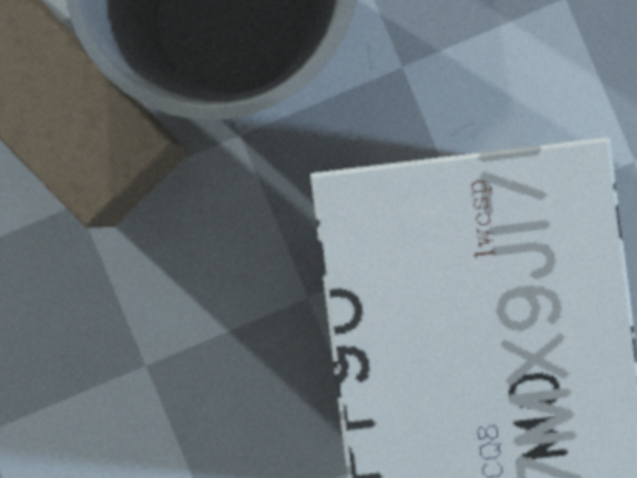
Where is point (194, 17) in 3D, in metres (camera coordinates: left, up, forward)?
(0.038, 0.068, 0.515)

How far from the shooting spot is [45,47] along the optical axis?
1.498ft

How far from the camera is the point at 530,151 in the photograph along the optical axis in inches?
13.91

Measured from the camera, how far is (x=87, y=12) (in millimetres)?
423

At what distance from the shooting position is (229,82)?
51.6cm

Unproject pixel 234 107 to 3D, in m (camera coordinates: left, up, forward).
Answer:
(0.021, 0.033, 0.416)

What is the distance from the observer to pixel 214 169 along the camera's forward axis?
0.520 metres

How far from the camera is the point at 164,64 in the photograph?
1.630ft

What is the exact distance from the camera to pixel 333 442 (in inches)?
20.51

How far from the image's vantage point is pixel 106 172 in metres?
0.457

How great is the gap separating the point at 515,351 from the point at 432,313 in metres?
0.019
